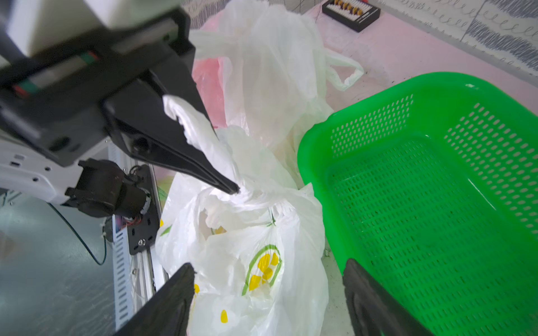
Looking through the wrist camera, the vertical separation between the gripper's forward line and the plain white bag near (271, 73) is 0.08 m up.
From where the picture was taken, the plain white bag near (271, 73) is about 0.22 m away.
